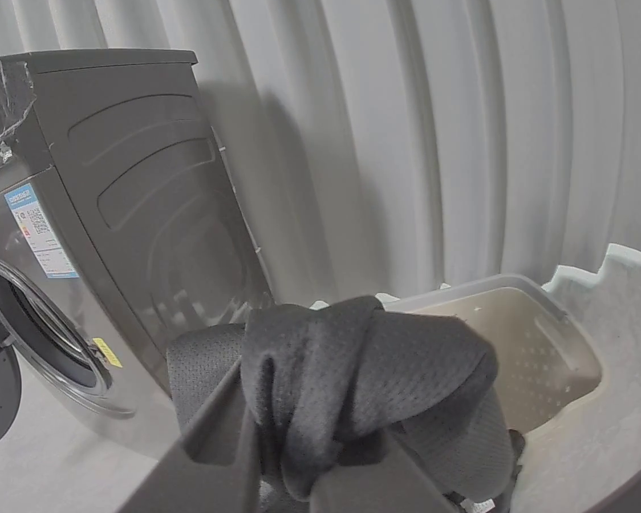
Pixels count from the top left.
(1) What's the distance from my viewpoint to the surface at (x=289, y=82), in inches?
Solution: 22.9 in
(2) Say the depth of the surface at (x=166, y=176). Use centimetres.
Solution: 40.2 cm
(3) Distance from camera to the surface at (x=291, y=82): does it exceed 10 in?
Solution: yes
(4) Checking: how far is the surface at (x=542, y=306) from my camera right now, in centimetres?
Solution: 42.7 cm
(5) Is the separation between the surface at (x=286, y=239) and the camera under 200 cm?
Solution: yes
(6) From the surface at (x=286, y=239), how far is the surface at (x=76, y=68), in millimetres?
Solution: 686 mm
